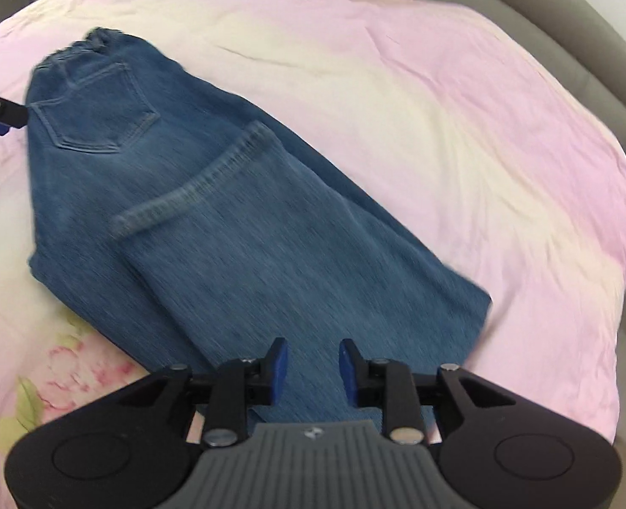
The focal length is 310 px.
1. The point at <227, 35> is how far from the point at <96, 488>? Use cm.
55.5 centimeters
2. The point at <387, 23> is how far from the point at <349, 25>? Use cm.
9.1 centimeters
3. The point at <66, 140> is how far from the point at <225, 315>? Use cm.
24.9 centimeters
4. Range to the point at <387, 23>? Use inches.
21.3 inches
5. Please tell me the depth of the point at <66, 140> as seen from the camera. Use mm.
233 millimeters
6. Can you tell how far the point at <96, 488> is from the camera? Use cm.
3.3 centimeters
